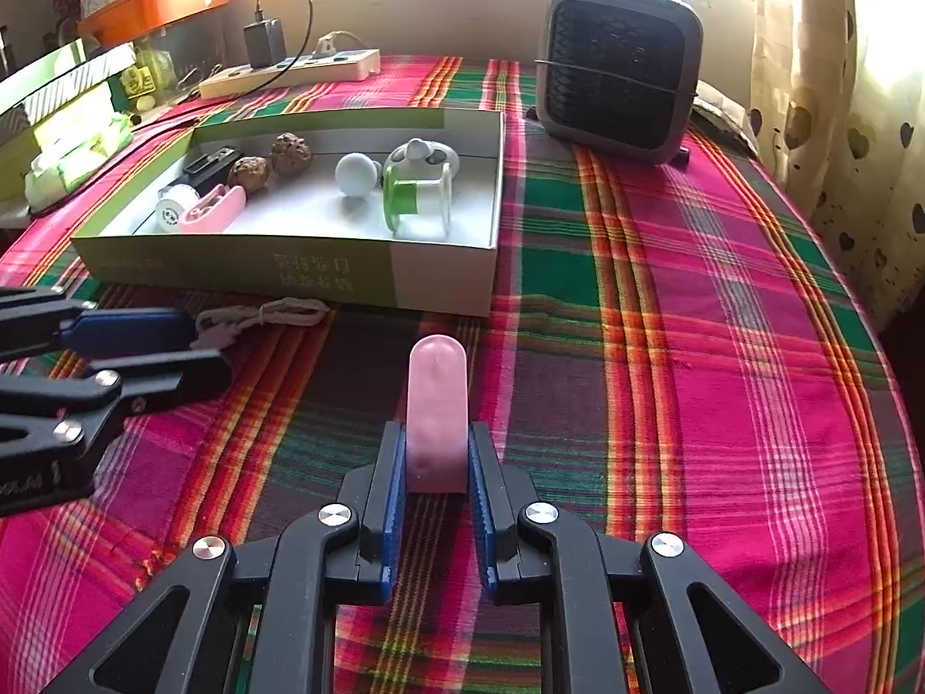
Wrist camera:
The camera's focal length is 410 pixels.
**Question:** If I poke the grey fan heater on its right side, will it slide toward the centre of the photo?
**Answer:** yes

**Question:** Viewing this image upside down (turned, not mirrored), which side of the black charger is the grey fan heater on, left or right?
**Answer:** left

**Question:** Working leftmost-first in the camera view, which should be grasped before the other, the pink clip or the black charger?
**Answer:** the black charger

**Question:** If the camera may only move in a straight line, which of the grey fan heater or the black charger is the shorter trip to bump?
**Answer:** the grey fan heater

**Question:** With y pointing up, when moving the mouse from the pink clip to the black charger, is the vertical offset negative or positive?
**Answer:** positive

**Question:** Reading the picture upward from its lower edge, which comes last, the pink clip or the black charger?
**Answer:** the black charger

